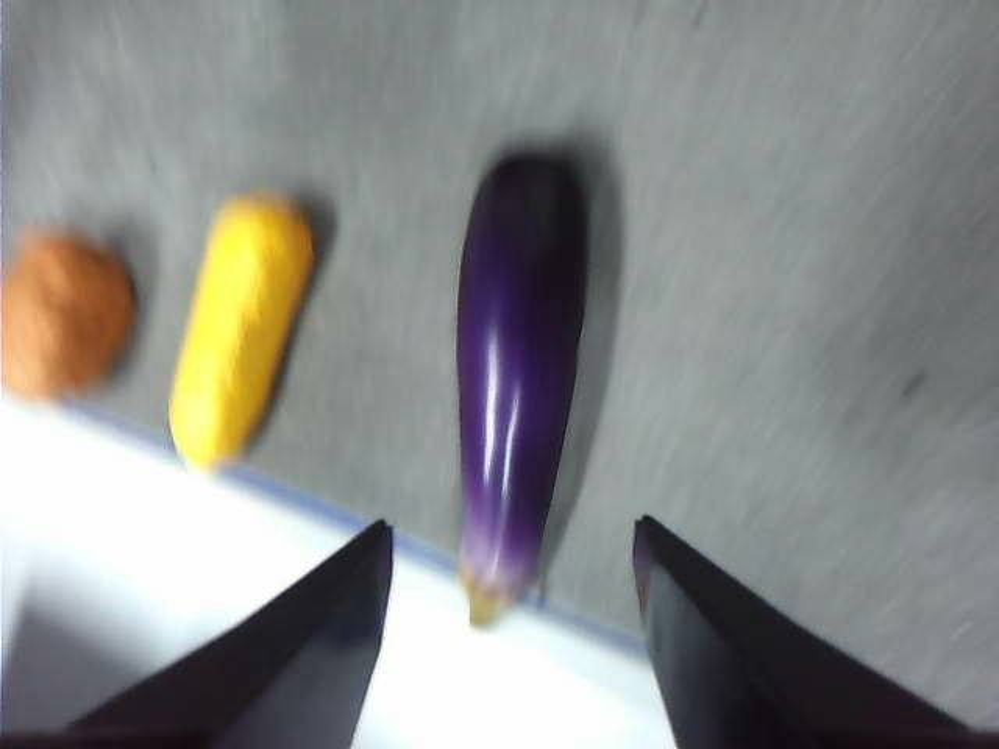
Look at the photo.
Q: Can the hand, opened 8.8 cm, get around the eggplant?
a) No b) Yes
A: b) Yes
